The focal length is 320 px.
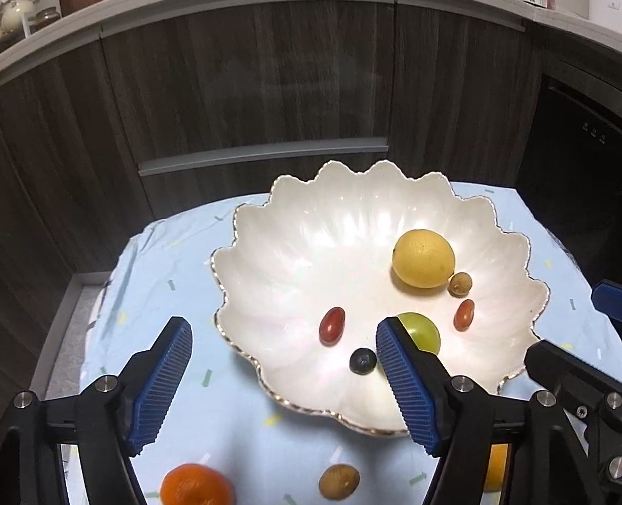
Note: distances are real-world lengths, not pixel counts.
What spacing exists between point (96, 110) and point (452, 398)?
74.5 cm

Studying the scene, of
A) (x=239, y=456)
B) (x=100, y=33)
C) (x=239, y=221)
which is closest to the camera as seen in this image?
(x=239, y=456)

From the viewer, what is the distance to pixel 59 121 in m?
0.498

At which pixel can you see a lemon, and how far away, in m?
(423, 259), 0.266 m

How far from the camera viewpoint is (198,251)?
1.104 feet

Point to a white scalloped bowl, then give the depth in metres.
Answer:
(288, 250), 0.312 metres

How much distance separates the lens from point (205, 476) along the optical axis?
0.492 feet

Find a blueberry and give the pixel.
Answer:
(363,360)

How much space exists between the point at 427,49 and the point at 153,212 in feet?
2.453

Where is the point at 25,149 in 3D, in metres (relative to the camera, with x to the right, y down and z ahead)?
(-0.713, -0.254, 0.513)

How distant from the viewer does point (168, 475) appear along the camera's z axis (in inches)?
5.73

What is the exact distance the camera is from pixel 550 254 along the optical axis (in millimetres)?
314

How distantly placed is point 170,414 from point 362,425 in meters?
0.149

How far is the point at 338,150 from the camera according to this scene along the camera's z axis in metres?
0.670

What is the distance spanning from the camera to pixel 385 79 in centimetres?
57.1

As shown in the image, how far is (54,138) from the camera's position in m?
0.522

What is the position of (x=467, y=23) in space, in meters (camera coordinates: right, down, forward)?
(0.351, -0.481, 0.479)

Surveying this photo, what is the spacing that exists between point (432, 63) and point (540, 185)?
0.411 m

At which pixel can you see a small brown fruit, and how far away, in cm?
[460, 285], 27.3 cm

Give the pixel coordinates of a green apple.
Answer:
[423,332]

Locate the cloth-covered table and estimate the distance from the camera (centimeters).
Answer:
(165, 301), 28.3 centimeters

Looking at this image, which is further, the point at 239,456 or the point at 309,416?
the point at 309,416

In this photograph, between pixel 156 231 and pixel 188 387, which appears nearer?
pixel 188 387
